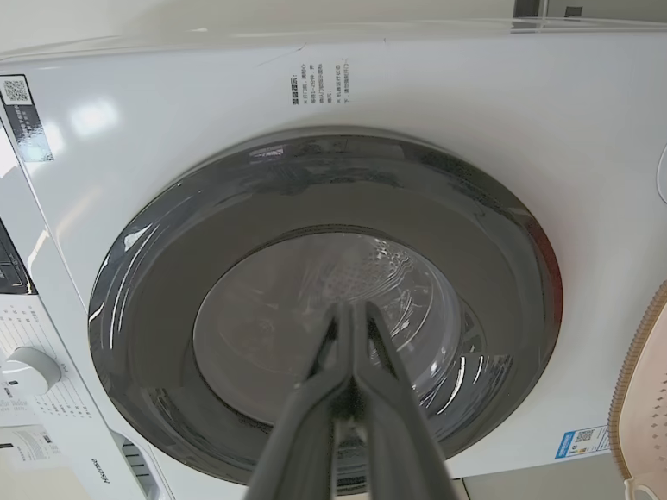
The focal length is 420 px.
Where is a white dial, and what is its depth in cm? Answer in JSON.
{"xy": [32, 372], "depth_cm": 47.7}
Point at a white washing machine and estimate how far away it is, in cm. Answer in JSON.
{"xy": [473, 174], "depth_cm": 36.3}
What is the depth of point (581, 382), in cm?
58.0
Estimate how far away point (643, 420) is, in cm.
49.9
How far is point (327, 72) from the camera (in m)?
0.35
